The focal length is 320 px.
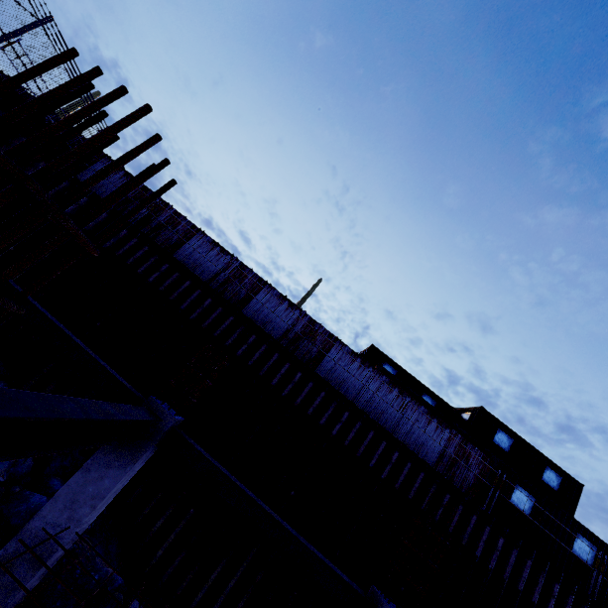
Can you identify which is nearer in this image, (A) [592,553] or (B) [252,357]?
(B) [252,357]

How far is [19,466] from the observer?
7.66 metres

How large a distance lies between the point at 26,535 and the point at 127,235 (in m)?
9.30

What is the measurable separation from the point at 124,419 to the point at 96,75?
11.8ft

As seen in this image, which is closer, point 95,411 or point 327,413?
point 95,411

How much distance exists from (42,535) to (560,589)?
45.0 ft

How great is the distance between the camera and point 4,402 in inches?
84.6

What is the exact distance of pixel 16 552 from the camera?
4.53m

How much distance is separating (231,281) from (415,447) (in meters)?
10.3

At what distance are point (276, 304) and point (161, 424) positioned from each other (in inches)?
351

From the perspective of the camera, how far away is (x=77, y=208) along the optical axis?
11.6 metres

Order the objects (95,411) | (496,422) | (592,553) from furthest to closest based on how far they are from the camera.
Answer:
1. (496,422)
2. (592,553)
3. (95,411)

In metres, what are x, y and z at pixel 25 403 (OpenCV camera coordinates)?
(-2.04, 0.73, 2.35)

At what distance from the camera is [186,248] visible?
14.3m

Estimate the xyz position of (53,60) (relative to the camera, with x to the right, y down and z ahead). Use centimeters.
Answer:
(-106, -103, 135)

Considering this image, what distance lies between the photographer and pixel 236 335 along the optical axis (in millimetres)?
10723

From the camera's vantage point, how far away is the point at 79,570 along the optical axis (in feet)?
20.3

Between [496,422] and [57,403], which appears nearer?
[57,403]

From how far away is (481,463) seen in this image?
42.0 feet

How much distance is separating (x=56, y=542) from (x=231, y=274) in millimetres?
10812

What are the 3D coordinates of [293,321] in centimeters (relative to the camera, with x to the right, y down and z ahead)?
(-48, 78, 1377)

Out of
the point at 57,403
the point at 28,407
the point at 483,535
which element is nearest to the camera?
the point at 28,407

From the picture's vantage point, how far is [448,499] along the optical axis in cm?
989
